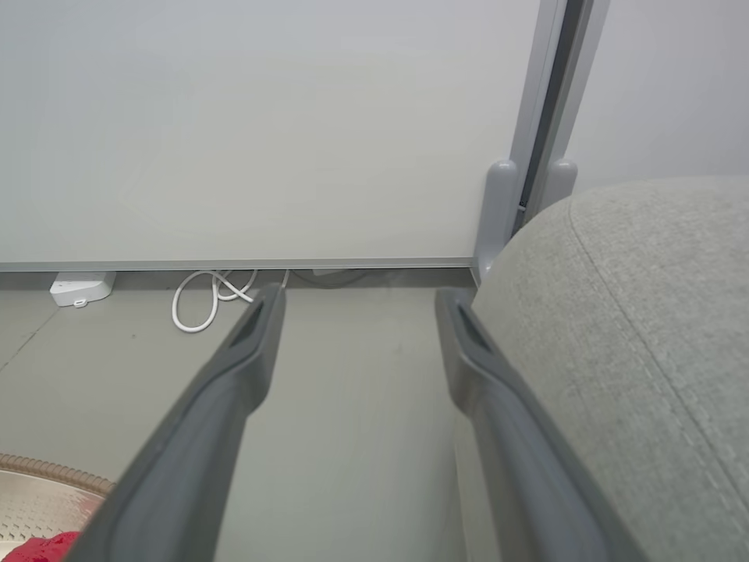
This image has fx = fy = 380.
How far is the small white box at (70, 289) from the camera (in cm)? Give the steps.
Physical size ≈ 10.5 cm
Edges: (49, 289), (111, 289)
Size in the image = 111 - 49 = 62 px
Depth = focal length · physical size / size in the image = 380 · 10.5 / 62 = 64.4 cm
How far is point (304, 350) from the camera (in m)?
0.58
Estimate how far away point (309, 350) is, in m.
0.58
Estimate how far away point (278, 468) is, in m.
0.44
